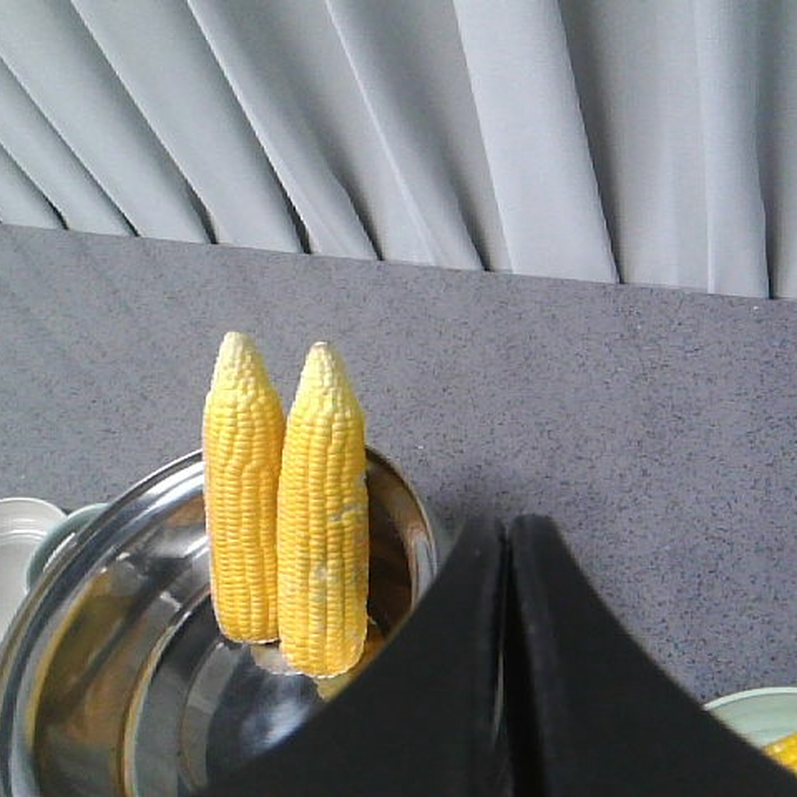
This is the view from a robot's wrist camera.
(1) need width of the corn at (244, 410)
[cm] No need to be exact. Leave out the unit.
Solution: 4
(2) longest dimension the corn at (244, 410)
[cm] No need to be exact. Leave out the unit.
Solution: 18
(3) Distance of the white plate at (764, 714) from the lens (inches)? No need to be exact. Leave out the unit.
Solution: 17
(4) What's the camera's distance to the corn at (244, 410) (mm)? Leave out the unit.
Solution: 425
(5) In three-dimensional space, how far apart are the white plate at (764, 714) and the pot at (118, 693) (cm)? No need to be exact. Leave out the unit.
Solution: 35
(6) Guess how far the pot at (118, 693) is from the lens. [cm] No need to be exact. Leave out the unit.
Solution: 46
